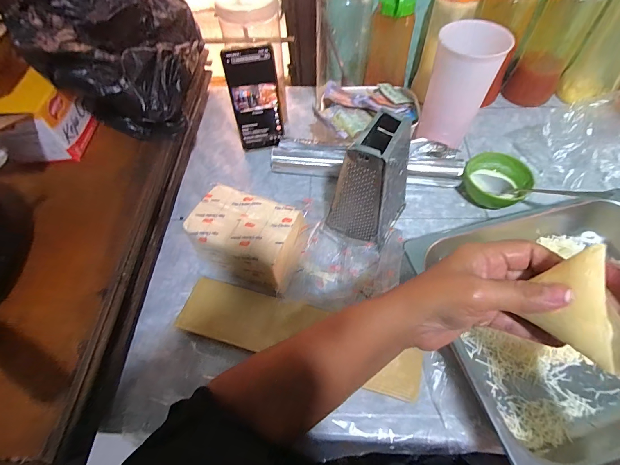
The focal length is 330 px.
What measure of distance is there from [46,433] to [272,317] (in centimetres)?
23.0

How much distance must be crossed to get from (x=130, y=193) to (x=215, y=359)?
0.782 feet

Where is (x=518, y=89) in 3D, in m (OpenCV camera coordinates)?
(0.396, -0.272, 0.619)

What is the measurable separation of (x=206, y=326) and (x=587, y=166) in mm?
602

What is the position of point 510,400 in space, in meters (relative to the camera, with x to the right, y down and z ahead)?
(0.218, 0.184, 0.355)

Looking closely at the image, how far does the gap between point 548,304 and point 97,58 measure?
0.509 m

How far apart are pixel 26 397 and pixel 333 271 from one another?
1.133 ft

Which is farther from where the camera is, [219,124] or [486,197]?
[219,124]

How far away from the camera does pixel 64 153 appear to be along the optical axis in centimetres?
45.2

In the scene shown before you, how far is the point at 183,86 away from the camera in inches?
20.33

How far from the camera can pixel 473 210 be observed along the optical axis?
0.502 meters

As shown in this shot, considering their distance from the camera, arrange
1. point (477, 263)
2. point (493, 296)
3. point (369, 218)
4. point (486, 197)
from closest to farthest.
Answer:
point (493, 296) < point (477, 263) < point (369, 218) < point (486, 197)

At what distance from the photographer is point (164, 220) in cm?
48.0

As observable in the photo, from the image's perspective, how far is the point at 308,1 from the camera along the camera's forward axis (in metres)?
0.570

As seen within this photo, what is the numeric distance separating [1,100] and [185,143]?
0.233 m

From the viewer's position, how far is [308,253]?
0.469 metres

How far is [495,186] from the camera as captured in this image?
50.2cm

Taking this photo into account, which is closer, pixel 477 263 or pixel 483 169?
pixel 477 263

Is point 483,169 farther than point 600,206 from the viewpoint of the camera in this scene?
Yes

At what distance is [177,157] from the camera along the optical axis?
522mm

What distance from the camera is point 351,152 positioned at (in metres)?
0.357

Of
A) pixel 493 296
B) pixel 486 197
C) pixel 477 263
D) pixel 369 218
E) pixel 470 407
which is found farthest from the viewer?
pixel 486 197

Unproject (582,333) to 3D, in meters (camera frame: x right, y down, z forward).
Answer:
(0.172, 0.064, 0.206)
